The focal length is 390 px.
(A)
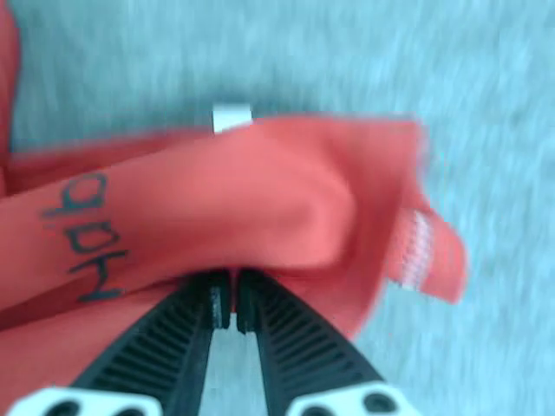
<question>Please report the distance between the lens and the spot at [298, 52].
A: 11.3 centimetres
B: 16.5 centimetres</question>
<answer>B: 16.5 centimetres</answer>
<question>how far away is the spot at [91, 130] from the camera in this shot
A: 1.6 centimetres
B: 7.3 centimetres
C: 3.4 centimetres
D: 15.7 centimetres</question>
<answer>D: 15.7 centimetres</answer>
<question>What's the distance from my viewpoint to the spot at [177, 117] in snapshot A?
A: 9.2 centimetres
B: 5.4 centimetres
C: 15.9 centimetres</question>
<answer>C: 15.9 centimetres</answer>
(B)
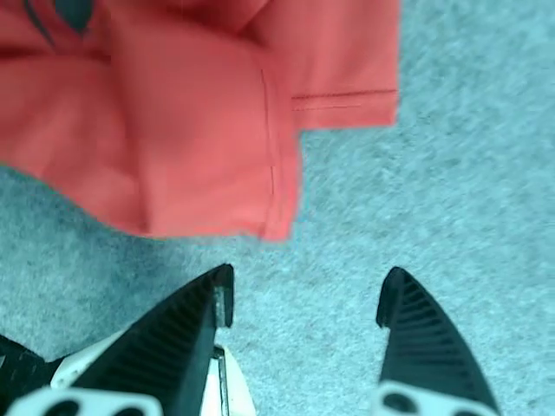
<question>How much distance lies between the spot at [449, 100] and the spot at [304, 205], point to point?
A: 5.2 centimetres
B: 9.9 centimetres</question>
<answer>B: 9.9 centimetres</answer>
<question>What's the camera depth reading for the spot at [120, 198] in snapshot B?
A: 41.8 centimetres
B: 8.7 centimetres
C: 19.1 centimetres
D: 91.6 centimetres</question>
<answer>C: 19.1 centimetres</answer>
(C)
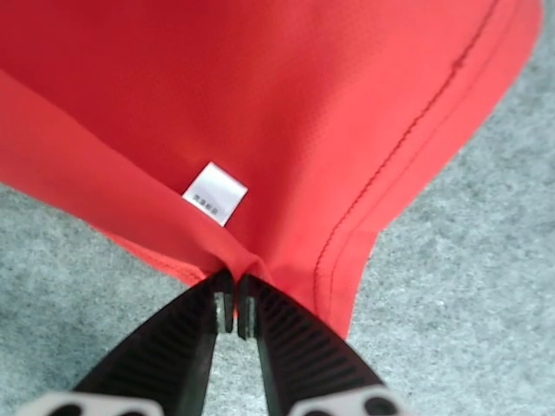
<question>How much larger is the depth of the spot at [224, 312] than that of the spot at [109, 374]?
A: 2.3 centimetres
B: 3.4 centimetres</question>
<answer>B: 3.4 centimetres</answer>
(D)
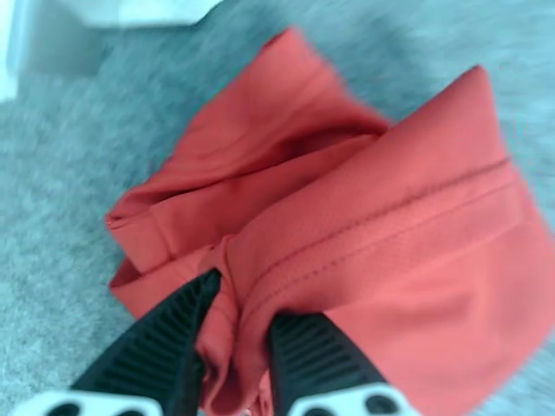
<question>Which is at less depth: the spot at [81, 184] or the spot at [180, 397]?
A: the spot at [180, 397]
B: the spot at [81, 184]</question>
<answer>A: the spot at [180, 397]</answer>
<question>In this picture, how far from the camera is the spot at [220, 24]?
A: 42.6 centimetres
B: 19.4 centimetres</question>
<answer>B: 19.4 centimetres</answer>
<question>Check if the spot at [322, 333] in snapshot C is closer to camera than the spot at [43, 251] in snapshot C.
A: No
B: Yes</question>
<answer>B: Yes</answer>
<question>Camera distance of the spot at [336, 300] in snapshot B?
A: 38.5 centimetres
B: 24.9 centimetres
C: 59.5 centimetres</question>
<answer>B: 24.9 centimetres</answer>
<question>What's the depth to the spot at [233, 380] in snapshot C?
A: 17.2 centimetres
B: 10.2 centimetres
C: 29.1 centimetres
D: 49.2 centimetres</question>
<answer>A: 17.2 centimetres</answer>
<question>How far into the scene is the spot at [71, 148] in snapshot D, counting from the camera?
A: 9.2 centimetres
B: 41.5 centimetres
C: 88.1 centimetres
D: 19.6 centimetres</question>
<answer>D: 19.6 centimetres</answer>
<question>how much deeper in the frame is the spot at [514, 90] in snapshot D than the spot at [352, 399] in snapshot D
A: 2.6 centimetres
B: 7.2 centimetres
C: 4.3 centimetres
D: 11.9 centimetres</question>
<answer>D: 11.9 centimetres</answer>
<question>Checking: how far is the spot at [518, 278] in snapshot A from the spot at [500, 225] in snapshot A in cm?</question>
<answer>2.3 centimetres.</answer>
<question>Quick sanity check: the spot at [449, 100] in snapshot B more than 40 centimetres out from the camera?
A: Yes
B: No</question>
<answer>B: No</answer>
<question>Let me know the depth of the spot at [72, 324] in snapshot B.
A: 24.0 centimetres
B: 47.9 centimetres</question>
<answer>A: 24.0 centimetres</answer>
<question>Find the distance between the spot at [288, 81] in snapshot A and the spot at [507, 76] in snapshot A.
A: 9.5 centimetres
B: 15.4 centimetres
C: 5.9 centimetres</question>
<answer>A: 9.5 centimetres</answer>
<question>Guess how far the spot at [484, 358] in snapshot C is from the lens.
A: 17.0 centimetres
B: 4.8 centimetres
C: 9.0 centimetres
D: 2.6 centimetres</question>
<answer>A: 17.0 centimetres</answer>
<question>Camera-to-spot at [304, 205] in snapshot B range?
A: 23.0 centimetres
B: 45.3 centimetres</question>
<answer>A: 23.0 centimetres</answer>
